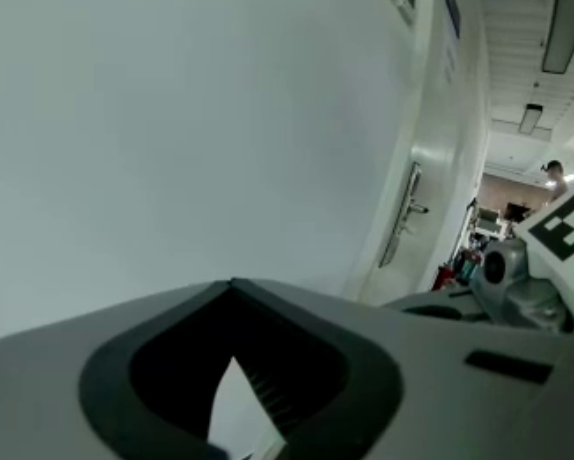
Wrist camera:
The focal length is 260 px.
| depth of point (78, 207) | 7 inches |
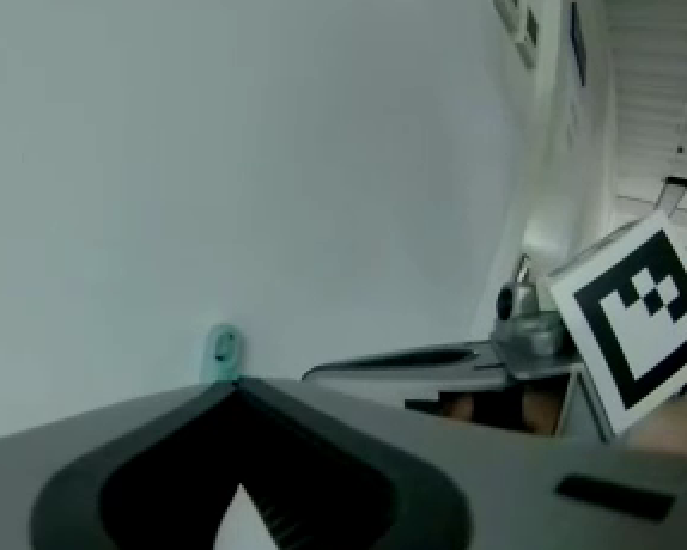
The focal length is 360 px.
| depth of point (429, 10) | 12 inches |
